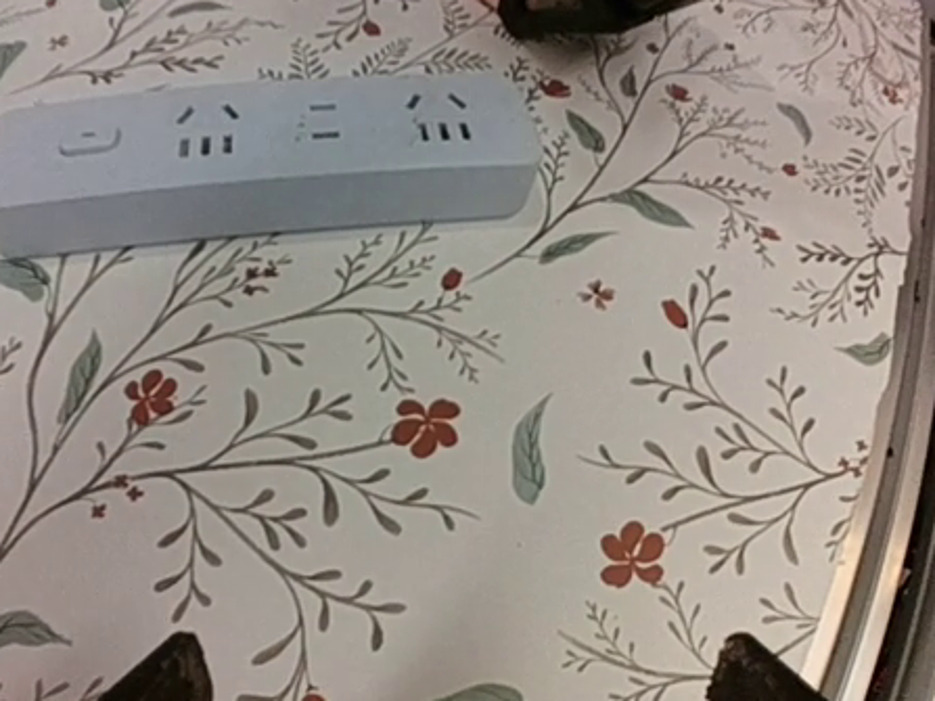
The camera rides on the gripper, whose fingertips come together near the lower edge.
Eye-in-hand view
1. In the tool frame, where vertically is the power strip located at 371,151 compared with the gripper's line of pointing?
45 mm up
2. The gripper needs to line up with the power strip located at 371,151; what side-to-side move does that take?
26 mm left
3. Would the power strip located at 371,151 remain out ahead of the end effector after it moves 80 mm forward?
yep
